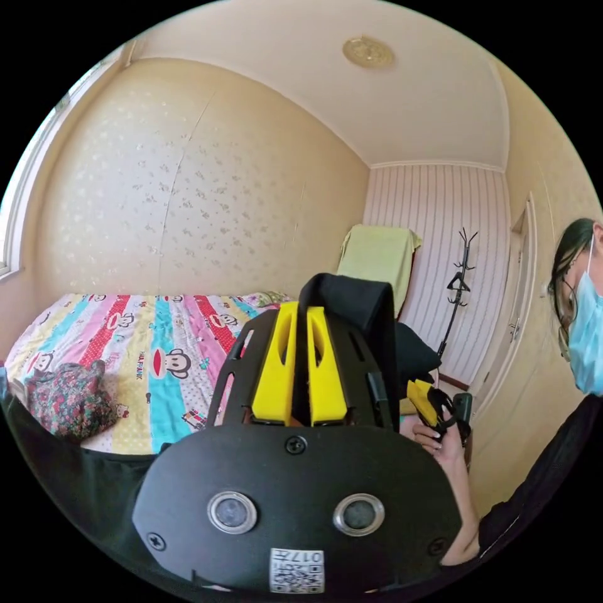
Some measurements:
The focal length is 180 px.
From the viewpoint of this photo, the point at <333, 250> is 8.0 feet away.
From the viewpoint of this photo, the point at <206, 171> is 3.8 feet away.
From the viewpoint of this photo, the point at <433, 179> is 6.2 feet away.
From the viewpoint of this photo, the point at <353, 166> is 7.4 feet away.
From the viewpoint of this photo, the point at <157, 274> is 3.9 feet away.
